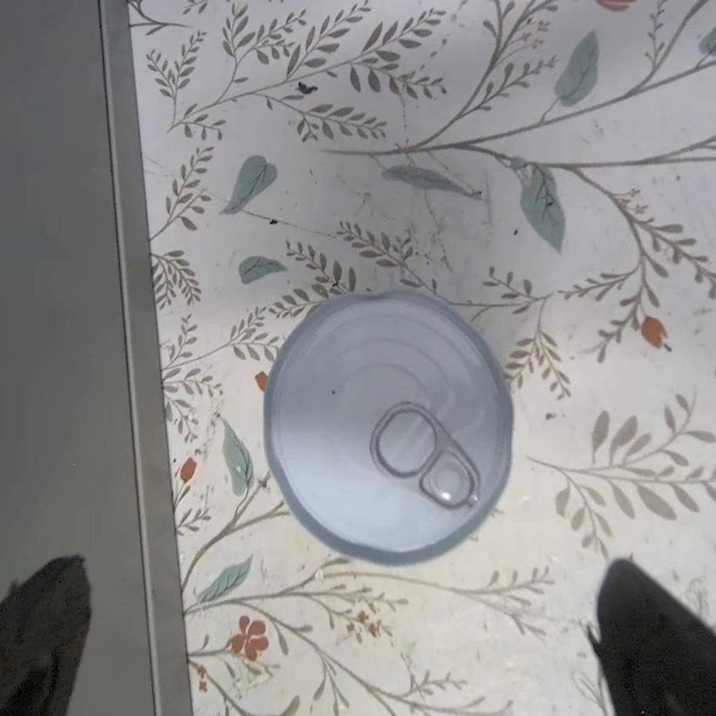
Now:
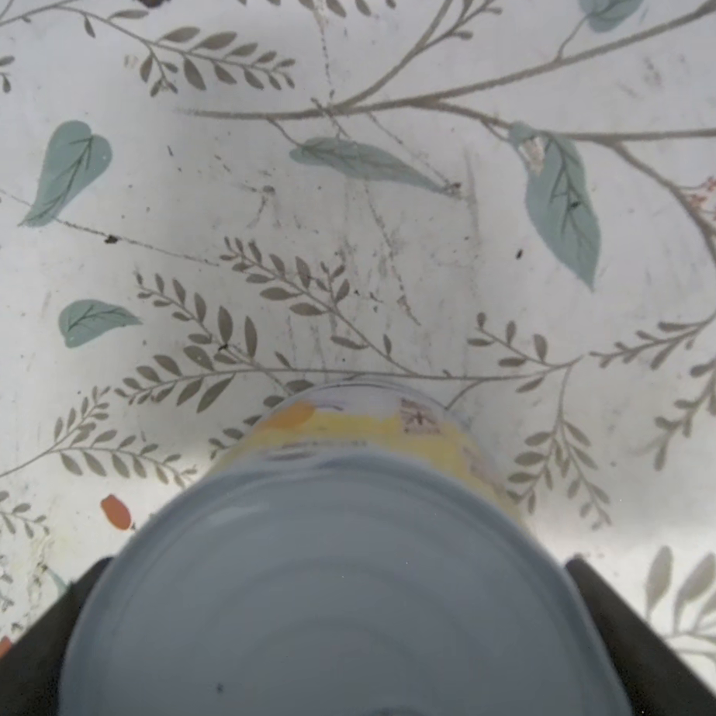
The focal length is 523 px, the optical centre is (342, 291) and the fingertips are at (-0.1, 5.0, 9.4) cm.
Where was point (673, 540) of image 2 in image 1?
[610, 407]
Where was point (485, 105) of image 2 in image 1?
[498, 147]
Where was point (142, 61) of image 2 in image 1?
[298, 123]
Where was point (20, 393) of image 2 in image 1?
[212, 310]
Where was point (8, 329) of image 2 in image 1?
[209, 272]
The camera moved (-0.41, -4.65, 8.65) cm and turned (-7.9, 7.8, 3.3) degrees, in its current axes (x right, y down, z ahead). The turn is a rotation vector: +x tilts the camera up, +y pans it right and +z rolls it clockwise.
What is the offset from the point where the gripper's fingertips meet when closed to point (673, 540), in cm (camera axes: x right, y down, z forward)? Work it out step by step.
Match in image 1: (610, 407)
Lens distortion: small
With the camera's turn undone = (610, 407) rotated by (7.9, -7.8, -3.3) degrees = (525, 316)
Disparity in y = 316 - 540 = -224 px
Pixels from centre = 316 - 291 = 25 px
Depth = (focal length × move down - pixels from centre × move ahead) / disparity = (523 × (-4.65) - 25 × 8.65) / (-224) = (-2431.95 - 216.25) / (-224) = -2648.2 / (-224) = 11.8 cm
Right of the camera ≈ 7.5 cm
Down from the camera ≈ 5.3 cm
Offset = (right, down, depth) - fingertips = (7.5, 5.3, 11.8) - (-0.1, 5.0, 9.4) = (7.6, 0.3, 2.4) cm
Would the fingertips close on that exact spot? no
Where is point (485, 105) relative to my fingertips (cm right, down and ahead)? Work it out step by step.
Match in image 1: (498, 147)
Lens distortion: small
With the camera's turn undone = (498, 147) rotated by (7.9, -7.8, -3.3) degrees = (418, 64)
Disparity in x = 418 - 485 = -67 px
Pixels from centre = 418 - 342 = 76 px
Depth = (focal length × move right - pixels from centre × move ahead) / disparity = (523 × (-0.41) - 76 × 8.65) / (-67) = (-214.43 - 657.4) / (-67) = -871.83 / (-67) = 13.0 cm
Right of the camera ≈ 3.6 cm
Down from the camera ≈ -4.3 cm
Offset = (right, down, depth) - fingertips = (3.6, -4.3, 13.0) - (-0.1, 5.0, 9.4) = (3.7, -9.3, 3.6) cm
Would the fingertips close on that exact spot? no
